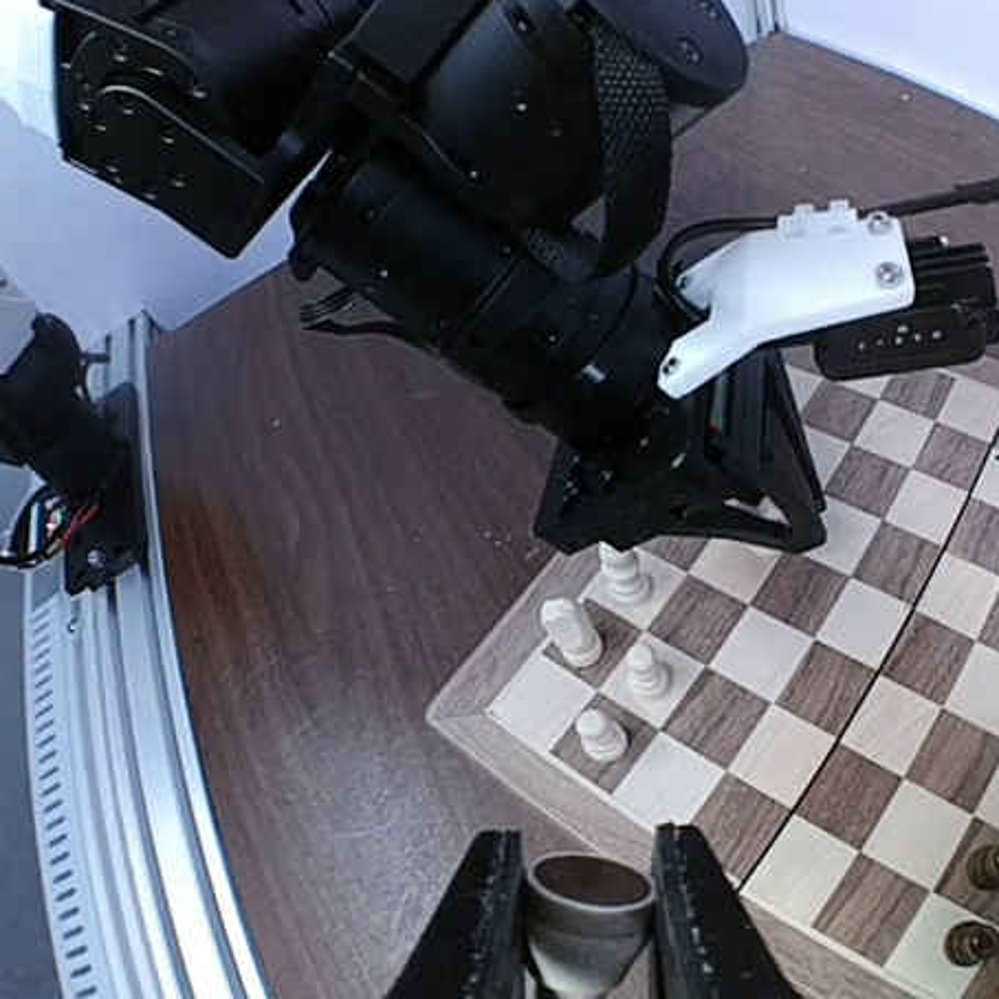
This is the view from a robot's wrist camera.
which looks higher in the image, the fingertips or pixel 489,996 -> the fingertips
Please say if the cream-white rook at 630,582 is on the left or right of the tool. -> right
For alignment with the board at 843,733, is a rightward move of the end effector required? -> yes
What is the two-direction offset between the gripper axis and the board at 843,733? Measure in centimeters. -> 9.5 right / 10.1 down
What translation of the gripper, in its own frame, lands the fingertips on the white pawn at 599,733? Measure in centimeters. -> 0.7 right / 10.0 down / 13.0 forward
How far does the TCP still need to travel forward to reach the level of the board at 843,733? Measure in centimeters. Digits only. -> 12.5
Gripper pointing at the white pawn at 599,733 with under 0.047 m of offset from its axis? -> no
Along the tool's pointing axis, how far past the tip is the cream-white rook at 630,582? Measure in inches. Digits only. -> 7.3
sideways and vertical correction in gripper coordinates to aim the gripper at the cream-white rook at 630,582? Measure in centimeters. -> 2.0 right / 7.1 down
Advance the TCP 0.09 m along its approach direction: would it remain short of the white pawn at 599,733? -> yes
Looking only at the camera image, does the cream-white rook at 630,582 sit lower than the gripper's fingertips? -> no
